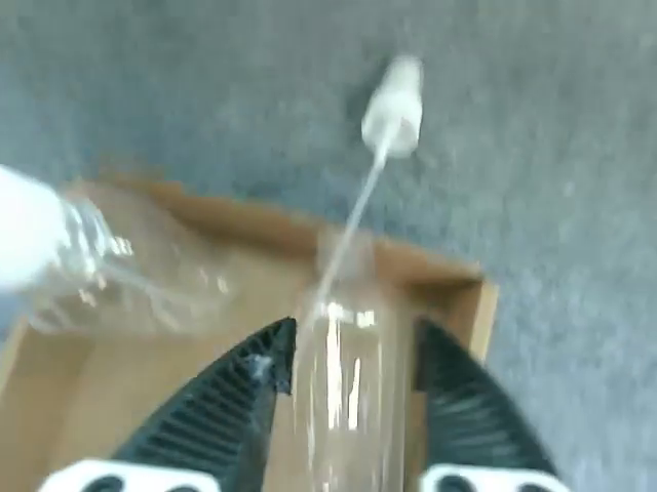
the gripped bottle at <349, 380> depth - 7.3 inches
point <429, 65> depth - 8.4 inches
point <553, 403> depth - 7.1 inches
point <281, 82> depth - 8.5 inches
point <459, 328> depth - 6.3 inches
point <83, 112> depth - 8.6 inches
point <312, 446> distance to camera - 7.1 inches
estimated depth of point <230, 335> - 7.5 inches
